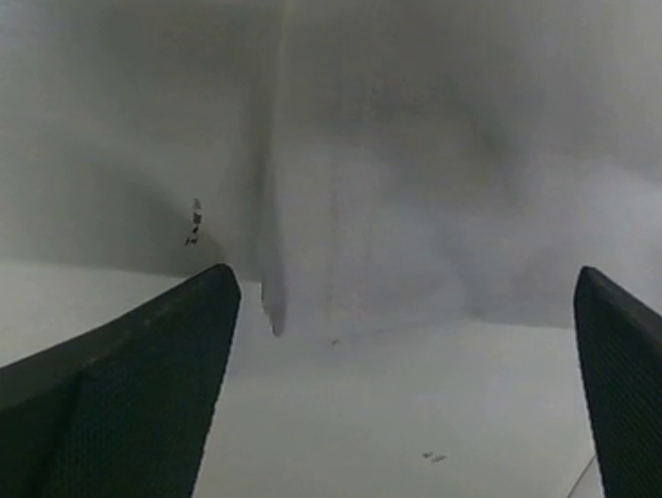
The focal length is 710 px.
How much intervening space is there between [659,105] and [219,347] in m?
0.104

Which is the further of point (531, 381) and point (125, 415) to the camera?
point (531, 381)

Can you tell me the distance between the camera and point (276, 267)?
0.523ft

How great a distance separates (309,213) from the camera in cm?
15.0

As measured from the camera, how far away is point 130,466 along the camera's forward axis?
0.106 meters

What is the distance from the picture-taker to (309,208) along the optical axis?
0.149 metres

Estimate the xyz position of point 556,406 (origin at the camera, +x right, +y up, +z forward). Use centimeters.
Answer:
(7.0, -4.9, 21.8)

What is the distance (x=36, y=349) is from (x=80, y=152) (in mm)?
54

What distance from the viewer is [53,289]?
155 millimetres

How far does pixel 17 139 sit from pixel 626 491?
0.117 meters

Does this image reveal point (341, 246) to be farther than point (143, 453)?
Yes

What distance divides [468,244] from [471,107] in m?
0.038

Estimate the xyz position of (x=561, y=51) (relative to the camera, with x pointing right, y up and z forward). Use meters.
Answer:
(0.045, 0.038, 0.131)

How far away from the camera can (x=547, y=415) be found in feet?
0.721

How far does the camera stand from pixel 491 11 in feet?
0.405

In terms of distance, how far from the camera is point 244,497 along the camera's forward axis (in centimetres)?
22.1

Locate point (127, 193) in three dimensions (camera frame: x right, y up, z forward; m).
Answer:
(-0.038, 0.011, 0.141)

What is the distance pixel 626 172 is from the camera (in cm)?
15.5

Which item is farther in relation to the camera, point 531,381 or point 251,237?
point 531,381

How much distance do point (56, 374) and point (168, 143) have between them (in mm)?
53

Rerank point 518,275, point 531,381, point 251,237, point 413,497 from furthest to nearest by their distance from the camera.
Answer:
point 413,497, point 531,381, point 518,275, point 251,237

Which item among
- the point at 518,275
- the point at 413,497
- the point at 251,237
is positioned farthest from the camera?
the point at 413,497

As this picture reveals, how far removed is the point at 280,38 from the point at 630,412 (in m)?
0.084
